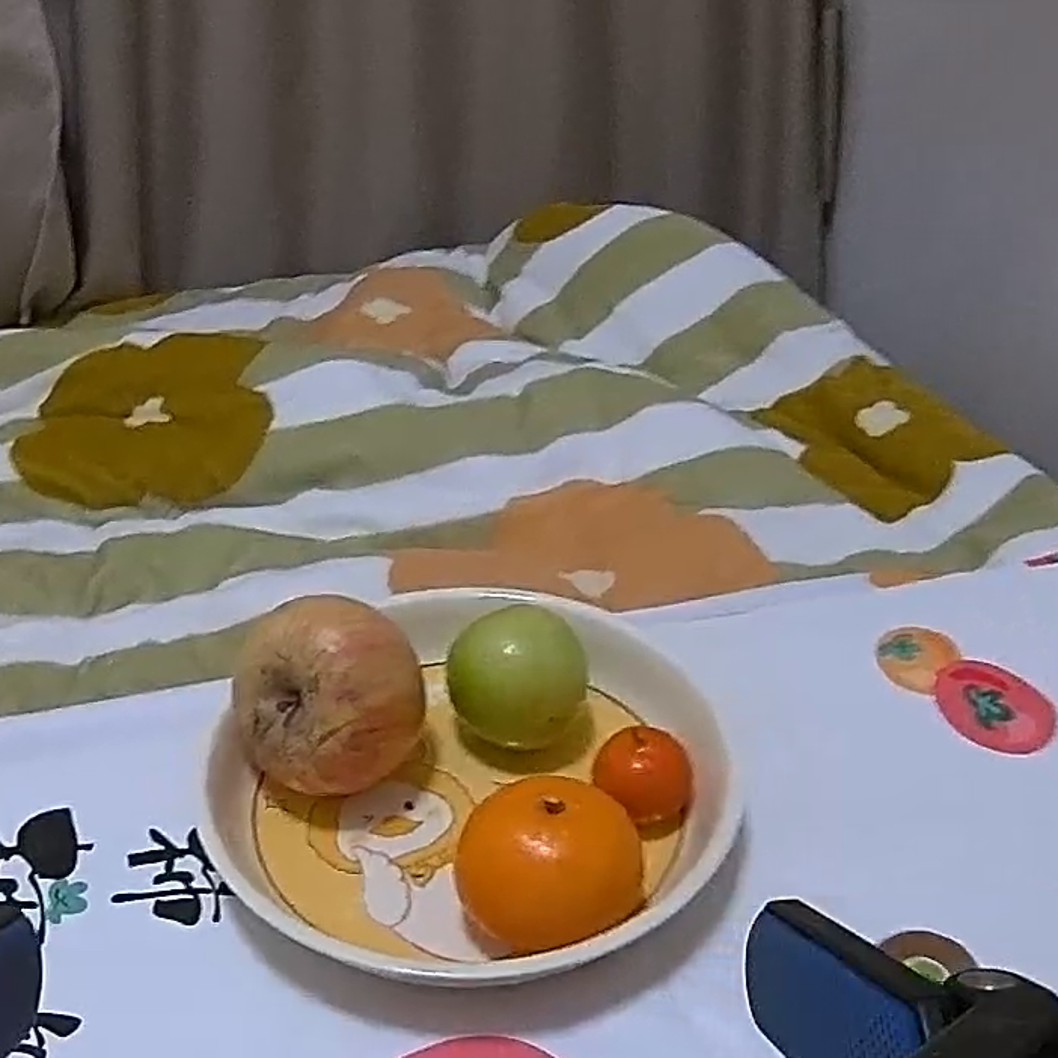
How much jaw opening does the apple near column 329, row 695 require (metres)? 0.072 metres
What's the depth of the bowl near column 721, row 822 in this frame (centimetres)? 37.4 centimetres
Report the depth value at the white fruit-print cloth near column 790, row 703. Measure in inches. 18.5 inches
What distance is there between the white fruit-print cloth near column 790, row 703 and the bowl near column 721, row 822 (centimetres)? 12.0 centimetres
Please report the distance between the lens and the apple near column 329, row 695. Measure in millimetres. 393 millimetres
